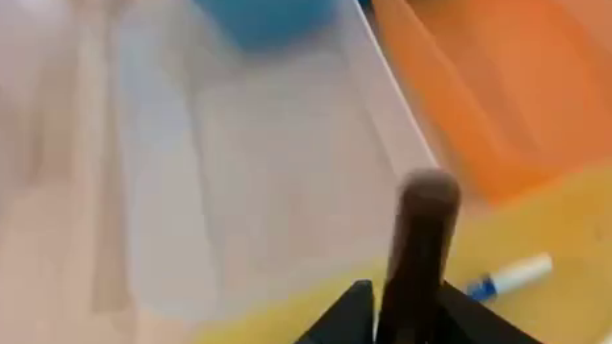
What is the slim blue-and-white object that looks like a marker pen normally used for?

It is normally used for writing or drawing.

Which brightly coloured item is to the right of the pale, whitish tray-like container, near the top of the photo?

An orange container-like object

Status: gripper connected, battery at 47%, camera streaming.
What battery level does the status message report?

The battery level is reported as 47%.

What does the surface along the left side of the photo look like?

It is a blurry, light brown surface that looks like wood.

Work out how the tool tip must move in its own frame to touch the point at (417,247). Use millimetres.

Should be 1 millimetre to the right, 24 millimetres up and 23 millimetres back.

